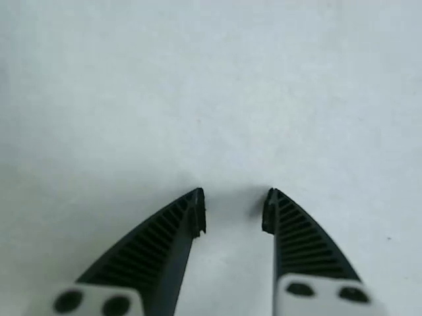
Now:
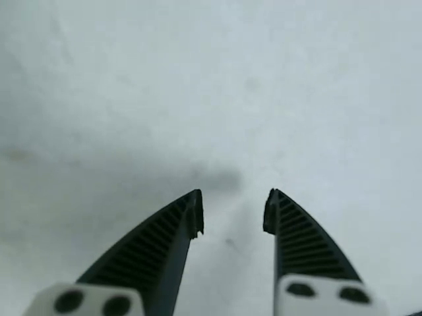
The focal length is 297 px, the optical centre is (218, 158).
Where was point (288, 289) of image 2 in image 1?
on the gripper
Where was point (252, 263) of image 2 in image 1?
out of view
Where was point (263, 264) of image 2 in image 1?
out of view
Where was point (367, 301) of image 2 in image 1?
on the gripper
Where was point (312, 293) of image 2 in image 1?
on the gripper
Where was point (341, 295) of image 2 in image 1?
on the gripper
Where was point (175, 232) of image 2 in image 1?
on the gripper
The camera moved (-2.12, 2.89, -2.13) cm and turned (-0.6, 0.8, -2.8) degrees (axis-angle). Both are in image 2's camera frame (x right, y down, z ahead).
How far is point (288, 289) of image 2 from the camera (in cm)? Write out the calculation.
Same point in image 1: it moves with the camera, so can't triangulate
Depth by eye ~ 7.5 cm
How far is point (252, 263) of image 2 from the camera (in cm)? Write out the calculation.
Same point in image 1: out of view, so can't triangulate
Depth by eye ~ 16.4 cm
